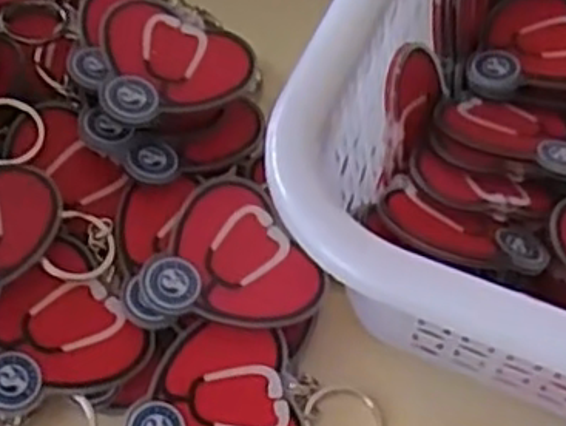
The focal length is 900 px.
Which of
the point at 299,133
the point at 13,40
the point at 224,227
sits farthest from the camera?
the point at 13,40

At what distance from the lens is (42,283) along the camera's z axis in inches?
10.64

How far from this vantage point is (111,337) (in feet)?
0.886

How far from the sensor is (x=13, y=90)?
30.5cm

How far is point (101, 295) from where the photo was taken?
274mm

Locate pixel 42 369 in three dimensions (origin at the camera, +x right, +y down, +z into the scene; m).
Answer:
(-0.070, 0.046, 0.260)

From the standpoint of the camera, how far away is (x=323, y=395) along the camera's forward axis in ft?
0.911

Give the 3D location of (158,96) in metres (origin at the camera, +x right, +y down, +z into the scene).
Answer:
(-0.040, -0.037, 0.289)

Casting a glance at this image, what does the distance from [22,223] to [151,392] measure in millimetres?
65

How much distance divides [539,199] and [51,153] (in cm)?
16.1

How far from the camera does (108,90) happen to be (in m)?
0.285

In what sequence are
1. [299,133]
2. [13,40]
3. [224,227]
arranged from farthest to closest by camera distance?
[13,40] > [224,227] > [299,133]

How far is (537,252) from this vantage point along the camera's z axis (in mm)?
289

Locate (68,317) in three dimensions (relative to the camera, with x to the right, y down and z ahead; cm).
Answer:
(-6.5, 3.1, 26.9)

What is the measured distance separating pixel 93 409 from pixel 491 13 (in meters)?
0.206

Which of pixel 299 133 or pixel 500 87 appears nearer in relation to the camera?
pixel 299 133

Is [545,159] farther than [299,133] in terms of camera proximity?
Yes

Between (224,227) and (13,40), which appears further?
(13,40)

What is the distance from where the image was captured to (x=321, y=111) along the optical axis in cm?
24.5

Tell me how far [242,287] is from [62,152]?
7.6cm

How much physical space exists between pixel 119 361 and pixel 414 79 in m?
0.133

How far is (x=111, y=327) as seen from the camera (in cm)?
27.1

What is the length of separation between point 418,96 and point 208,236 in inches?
3.42
